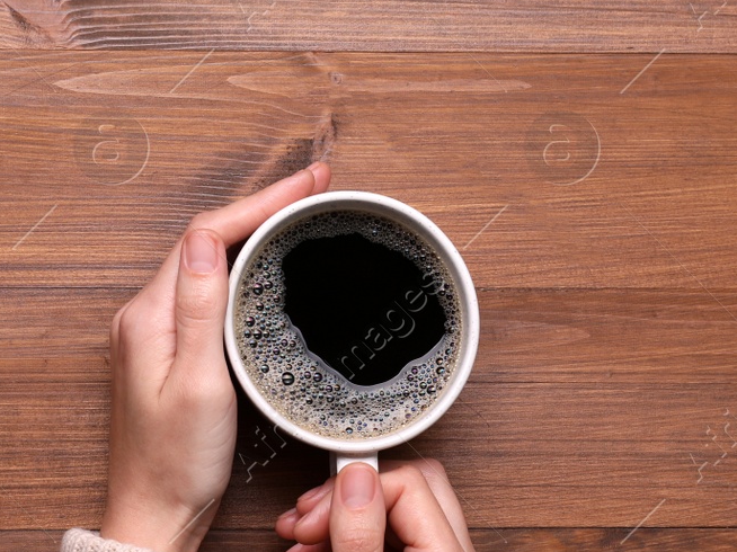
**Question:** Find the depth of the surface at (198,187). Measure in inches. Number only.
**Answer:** 18.5

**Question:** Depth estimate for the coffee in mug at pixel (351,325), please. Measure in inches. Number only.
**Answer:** 17.2

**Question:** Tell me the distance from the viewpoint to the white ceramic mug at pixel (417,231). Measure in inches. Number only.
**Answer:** 16.7

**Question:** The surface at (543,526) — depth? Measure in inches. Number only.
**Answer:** 18.6

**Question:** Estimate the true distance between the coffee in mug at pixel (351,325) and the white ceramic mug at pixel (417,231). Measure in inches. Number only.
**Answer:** 1.6

